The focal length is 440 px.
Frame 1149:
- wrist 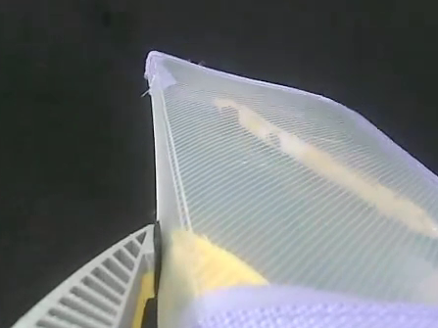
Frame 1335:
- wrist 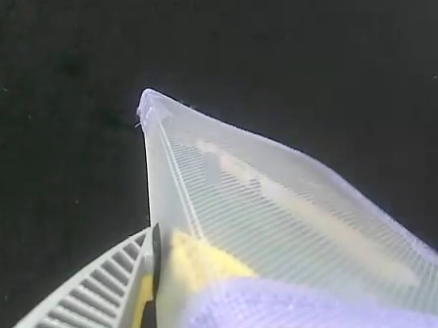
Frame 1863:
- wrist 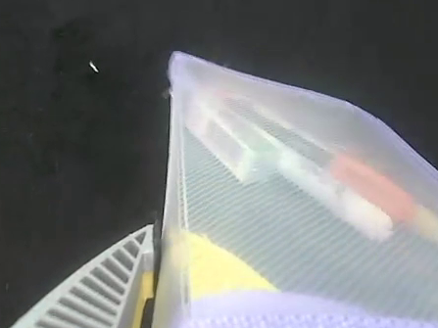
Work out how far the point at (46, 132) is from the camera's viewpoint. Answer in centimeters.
24.3 centimeters.
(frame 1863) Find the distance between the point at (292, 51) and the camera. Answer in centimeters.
27.0 centimeters.
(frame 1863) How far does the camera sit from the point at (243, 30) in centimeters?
26.5 centimeters.
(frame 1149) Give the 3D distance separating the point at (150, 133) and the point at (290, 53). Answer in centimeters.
10.2 centimeters.
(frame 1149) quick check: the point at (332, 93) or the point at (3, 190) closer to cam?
The point at (3, 190).
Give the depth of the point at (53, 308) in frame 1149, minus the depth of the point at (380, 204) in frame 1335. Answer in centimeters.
-23.0 centimeters.
